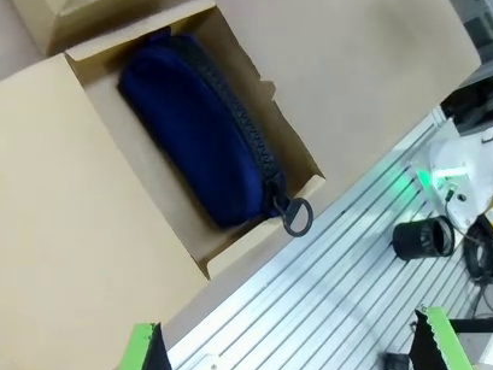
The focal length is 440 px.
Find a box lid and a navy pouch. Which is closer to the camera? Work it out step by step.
Box lid: at (19, 210), depth ≈ 30.4 cm
Navy pouch: at (172, 83), depth ≈ 42.0 cm
Depths: 30.4 < 42.0
Closer: box lid
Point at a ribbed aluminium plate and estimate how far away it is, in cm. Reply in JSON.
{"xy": [317, 317], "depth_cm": 73.4}
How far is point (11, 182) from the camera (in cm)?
30.3
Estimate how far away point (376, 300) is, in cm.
81.9
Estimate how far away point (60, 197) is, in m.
0.323
